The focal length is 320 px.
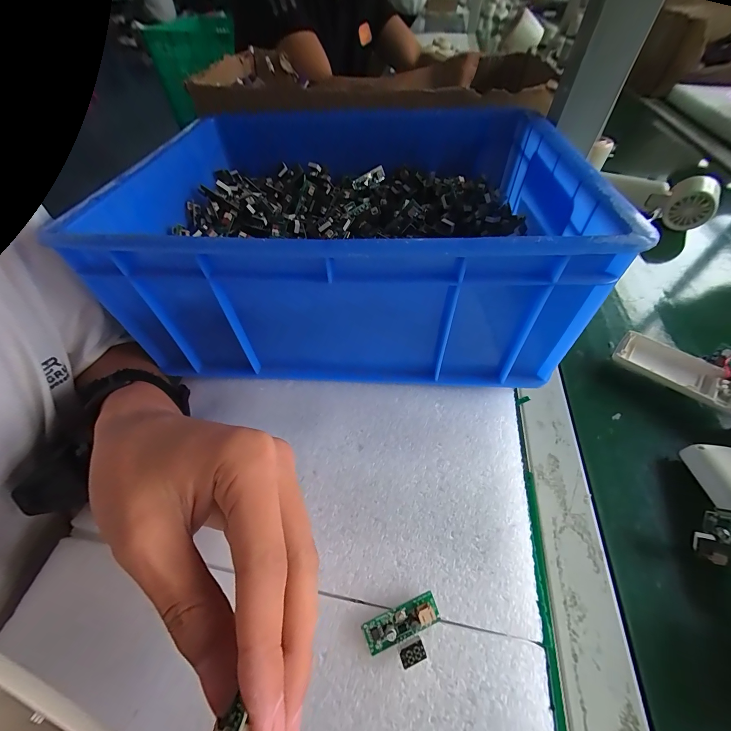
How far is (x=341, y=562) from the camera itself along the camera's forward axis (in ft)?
0.60

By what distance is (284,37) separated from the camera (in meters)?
0.70

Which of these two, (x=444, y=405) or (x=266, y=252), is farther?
(x=444, y=405)

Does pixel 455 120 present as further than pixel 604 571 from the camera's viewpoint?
Yes

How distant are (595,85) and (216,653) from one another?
40.5 centimetres

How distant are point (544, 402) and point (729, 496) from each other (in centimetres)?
12.6

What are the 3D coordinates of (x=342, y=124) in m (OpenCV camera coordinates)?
(-0.024, -0.250, 0.331)

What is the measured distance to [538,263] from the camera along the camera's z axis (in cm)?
16.6

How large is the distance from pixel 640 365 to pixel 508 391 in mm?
140

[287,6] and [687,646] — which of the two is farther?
[287,6]

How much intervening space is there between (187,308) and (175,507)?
149mm

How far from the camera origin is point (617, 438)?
0.877 feet

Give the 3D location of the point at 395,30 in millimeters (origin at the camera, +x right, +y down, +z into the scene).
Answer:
(86, -953, 908)

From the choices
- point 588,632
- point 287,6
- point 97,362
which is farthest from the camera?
point 287,6

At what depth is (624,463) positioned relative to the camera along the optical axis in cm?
25.5

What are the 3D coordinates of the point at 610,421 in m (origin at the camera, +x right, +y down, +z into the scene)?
(0.211, 0.049, 0.276)

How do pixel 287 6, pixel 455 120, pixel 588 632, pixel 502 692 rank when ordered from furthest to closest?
pixel 287 6 → pixel 455 120 → pixel 588 632 → pixel 502 692

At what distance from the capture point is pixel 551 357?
0.766ft

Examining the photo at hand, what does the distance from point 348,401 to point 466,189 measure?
21.8 centimetres

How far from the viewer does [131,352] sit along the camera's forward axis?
0.29 metres

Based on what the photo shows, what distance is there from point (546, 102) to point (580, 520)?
41.8 centimetres

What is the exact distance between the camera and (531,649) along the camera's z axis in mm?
155

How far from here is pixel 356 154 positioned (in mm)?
352
